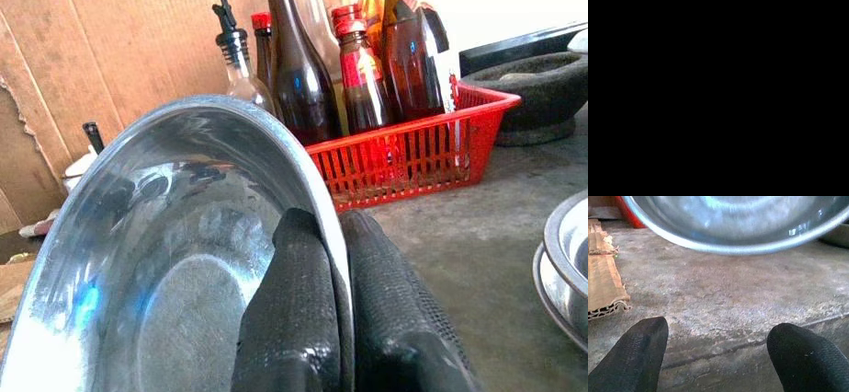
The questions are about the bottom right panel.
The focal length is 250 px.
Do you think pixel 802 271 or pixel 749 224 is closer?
pixel 749 224

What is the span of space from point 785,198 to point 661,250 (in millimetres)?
162

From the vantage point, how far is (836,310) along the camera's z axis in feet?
0.55

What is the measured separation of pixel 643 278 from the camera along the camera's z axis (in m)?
0.21

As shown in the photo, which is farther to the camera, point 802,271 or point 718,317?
point 802,271

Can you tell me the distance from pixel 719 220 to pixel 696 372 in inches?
4.34

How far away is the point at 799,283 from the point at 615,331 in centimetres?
14.6

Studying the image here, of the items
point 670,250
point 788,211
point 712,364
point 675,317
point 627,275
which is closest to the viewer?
point 712,364

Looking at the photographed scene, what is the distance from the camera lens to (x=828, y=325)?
159mm

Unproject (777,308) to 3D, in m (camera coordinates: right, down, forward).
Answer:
(0.039, 0.010, 0.165)

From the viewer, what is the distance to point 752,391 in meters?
0.15

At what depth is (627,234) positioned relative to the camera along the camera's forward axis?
0.37 metres

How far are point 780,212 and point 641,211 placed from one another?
94mm

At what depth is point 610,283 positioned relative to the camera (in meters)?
0.17

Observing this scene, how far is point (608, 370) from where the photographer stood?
6.1cm

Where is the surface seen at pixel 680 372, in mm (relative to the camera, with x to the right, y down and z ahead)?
(-19, 39, 119)

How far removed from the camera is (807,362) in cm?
7.3

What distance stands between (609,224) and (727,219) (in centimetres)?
34.4

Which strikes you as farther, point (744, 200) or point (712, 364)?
point (744, 200)

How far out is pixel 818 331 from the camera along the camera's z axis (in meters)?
0.16

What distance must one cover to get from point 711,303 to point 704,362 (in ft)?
0.18

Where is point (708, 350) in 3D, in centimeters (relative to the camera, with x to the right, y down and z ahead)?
(-0.5, 3.0, 12.7)

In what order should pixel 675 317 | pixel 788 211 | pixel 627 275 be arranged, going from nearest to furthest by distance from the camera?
pixel 675 317 < pixel 788 211 < pixel 627 275
